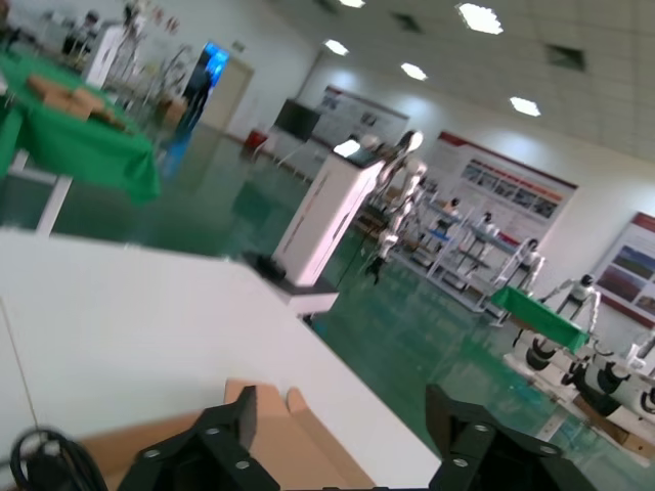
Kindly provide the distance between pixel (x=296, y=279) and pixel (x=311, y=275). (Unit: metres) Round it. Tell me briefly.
About 0.1 m.
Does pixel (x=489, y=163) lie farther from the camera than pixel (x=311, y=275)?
Yes
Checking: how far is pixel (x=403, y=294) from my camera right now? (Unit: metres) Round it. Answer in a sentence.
The camera is 3.9 m from pixel (x=403, y=294).
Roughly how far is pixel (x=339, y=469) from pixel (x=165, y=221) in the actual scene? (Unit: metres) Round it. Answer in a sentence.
It comes to 2.6 m.
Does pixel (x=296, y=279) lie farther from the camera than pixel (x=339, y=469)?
Yes
